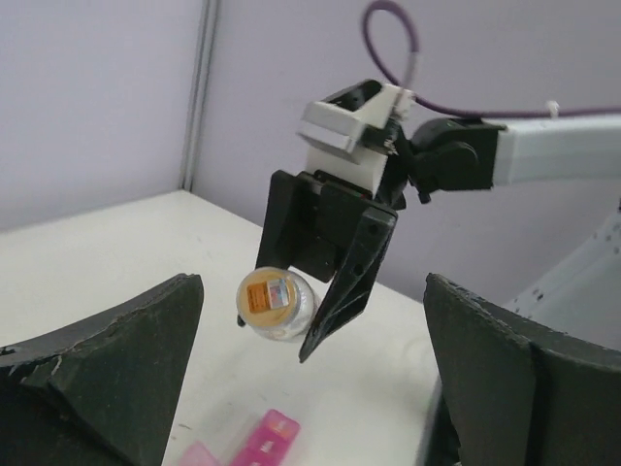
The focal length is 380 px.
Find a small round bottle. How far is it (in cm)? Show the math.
Location: (277, 301)
Edges: (261, 335), (290, 271)
Apparent size = √((290 - 261)² + (335 - 271)²) = 70 px
True size ≈ 4.5 cm
Distance from the camera = focal length × true size / apparent size = 380 × 4.5 / 70 = 24.4 cm
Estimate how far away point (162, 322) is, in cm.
11.2
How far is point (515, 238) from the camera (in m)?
0.699
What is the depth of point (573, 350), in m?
0.076
